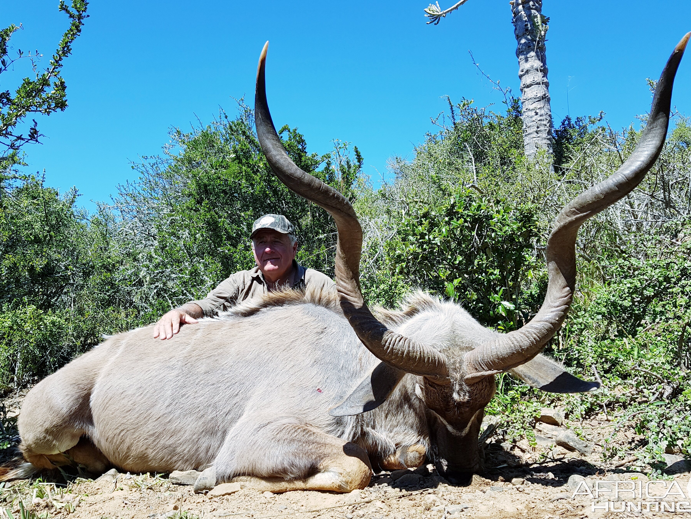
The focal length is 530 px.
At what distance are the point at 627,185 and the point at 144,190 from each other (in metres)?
12.2

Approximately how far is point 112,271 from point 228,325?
7240 millimetres

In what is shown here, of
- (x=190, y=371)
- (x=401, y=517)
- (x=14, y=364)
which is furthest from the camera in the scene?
(x=14, y=364)

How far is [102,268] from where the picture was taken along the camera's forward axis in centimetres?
1060

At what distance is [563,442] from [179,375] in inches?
117

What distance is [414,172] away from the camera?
1449 centimetres

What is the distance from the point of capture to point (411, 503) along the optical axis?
3048mm

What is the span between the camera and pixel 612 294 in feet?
15.8

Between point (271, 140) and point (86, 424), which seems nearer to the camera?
point (271, 140)

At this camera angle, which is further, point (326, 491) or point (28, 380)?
point (28, 380)

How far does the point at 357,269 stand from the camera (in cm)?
320

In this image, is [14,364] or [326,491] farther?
[14,364]

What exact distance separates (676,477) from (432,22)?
12.4 meters

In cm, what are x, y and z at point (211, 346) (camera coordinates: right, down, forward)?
(-110, 71, 433)

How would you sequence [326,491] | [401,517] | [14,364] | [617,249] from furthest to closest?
[14,364] > [617,249] > [326,491] > [401,517]

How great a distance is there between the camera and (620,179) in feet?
9.59

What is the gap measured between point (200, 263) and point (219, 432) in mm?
4187

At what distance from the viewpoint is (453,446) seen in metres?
3.46

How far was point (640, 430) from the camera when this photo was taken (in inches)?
148

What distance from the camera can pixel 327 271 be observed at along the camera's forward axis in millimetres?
8566

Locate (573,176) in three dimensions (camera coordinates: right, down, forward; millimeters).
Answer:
(3773, -1367, 8904)

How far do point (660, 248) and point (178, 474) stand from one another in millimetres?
4980

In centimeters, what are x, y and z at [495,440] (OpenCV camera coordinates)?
(121, 145, 432)
